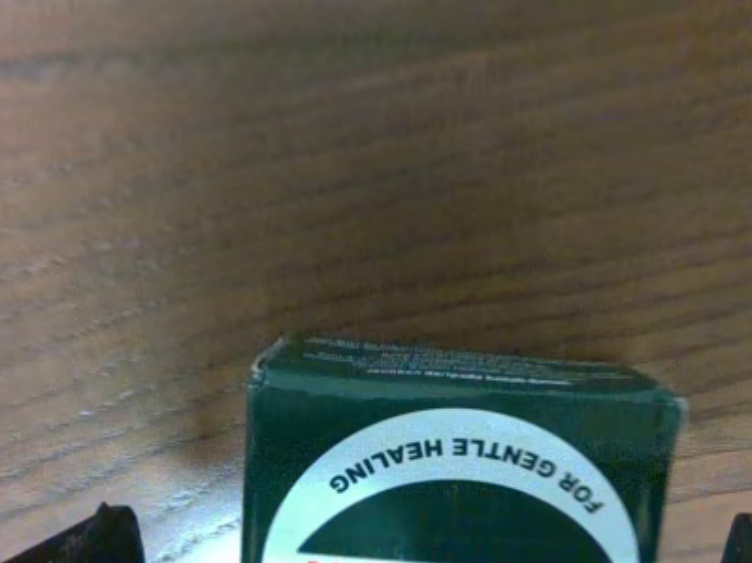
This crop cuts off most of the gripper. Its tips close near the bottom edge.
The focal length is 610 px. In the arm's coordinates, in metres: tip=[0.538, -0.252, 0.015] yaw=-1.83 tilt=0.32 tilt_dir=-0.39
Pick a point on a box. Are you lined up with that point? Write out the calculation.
Box: pixel (458, 471)
Going straight down, the gripper lands at: (428, 560)
Error right in the picture ≈ 0.004 m
Error up in the picture ≈ 0.018 m
Picture right, in the arm's axes = (cos(yaw), sin(yaw)) = (cos(-1.83), sin(-1.83)) = (-0.256, -0.967)
Picture up, in the arm's axes = (-sin(yaw), cos(yaw)) = (0.967, -0.256)
Move = error right * picture right + error up * picture up = 0.004 * (-0.256, -0.967) + 0.018 * (0.967, -0.256) = (0.016, -0.008) m
Target = tip + move = (0.538, -0.252) + (0.016, -0.008) = (0.554, -0.260) m
Distance to move = sqrt(0.016^2 + (-0.008)^2) = 0.018 m
Lined up (within 0.02 m)? 0.018 < 0.02, so yes
